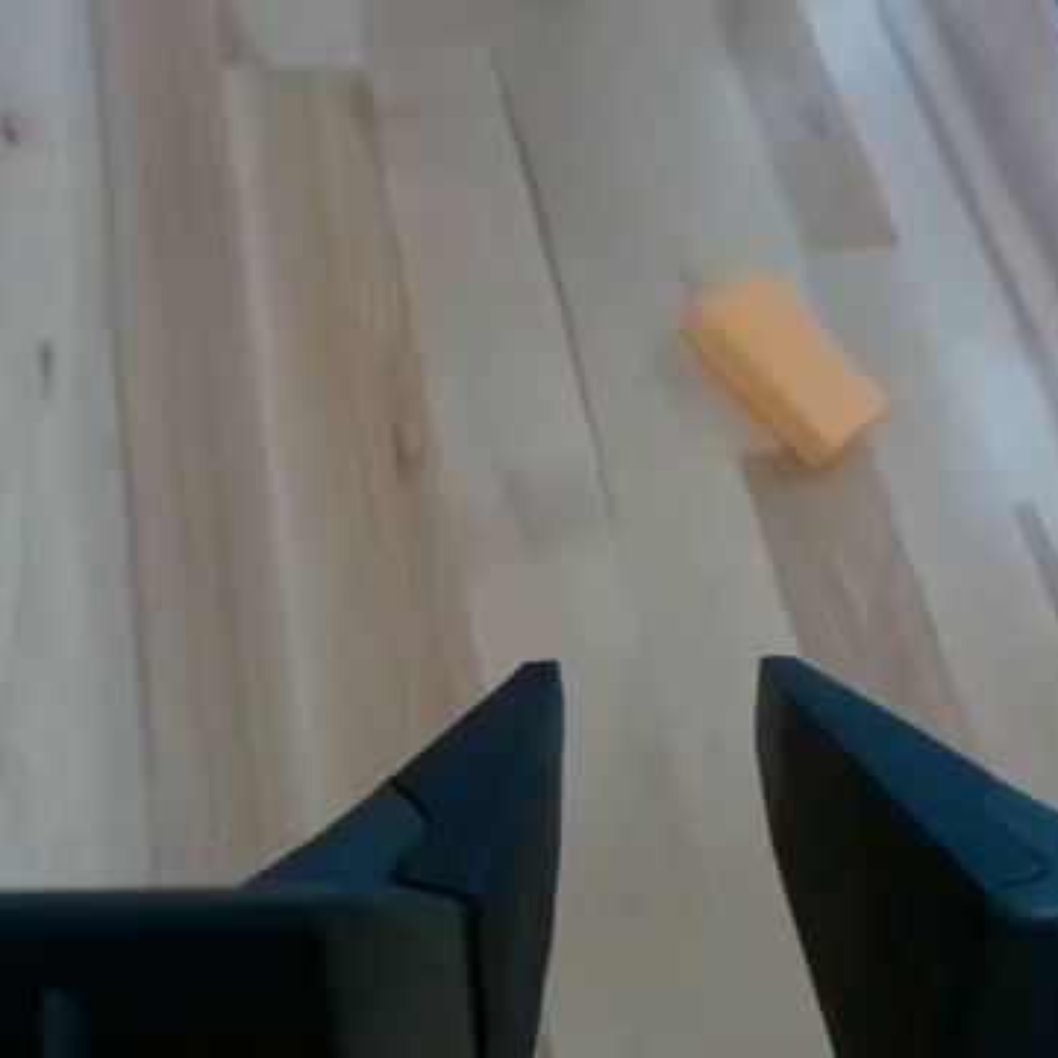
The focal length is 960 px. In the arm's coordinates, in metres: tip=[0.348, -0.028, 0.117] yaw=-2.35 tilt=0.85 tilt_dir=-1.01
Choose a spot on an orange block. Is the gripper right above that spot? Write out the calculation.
Orange block: pixel (818, 401)
Where the gripper would land: (483, 866)
Gap right in the image ≈ 0.090 m
Gap up in the image ≈ 0.130 m
Image right, in the arm's axes = (cos(yaw), sin(yaw)) = (cos(-2.35), sin(-2.35)) = (-0.703, -0.711)
Image up, in the arm's axes = (-sin(yaw), cos(yaw)) = (0.711, -0.703)
Move = gap right · image right + gap up · image up = 0.090 · (-0.703, -0.711) + 0.130 · (0.711, -0.703) = (0.029, -0.155) m
New position = tip + move = (0.348, -0.028) + (0.029, -0.155) = (0.377, -0.183) m
Distance to move = √(0.029² + (-0.155)²) = 0.158 m
Lined up (within 0.02 m)? 0.158 ≥ 0.02, so no
